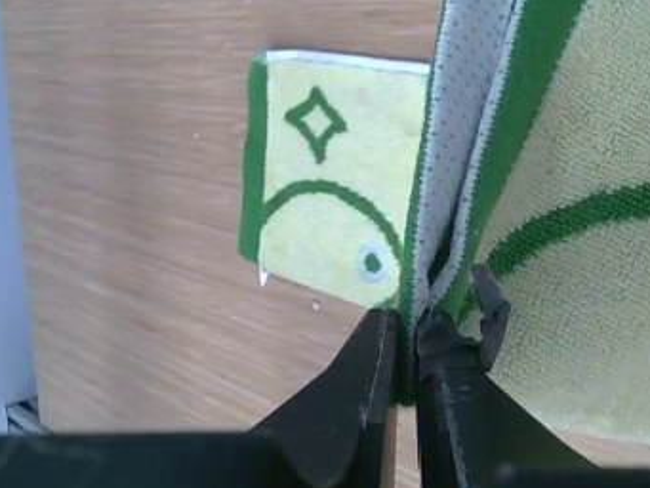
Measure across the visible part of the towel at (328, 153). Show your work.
Physical size ≈ 12.7 cm
Endpoints: (313, 286), (341, 53)
Size in the image = √((341 − 313)² + (286 − 53)²) = 235 px
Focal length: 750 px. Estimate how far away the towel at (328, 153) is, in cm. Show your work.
Depth = focal length × physical size / size in the image = 750 × 12.7 / 235 = 40.5 cm
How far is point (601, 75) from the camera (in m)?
0.165
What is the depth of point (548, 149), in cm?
16.6
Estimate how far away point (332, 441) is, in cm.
8.3
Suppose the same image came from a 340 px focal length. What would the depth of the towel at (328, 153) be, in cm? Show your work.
Depth = focal length × physical size / size in the image = 340 × 12.7 / 235 = 18.4 cm
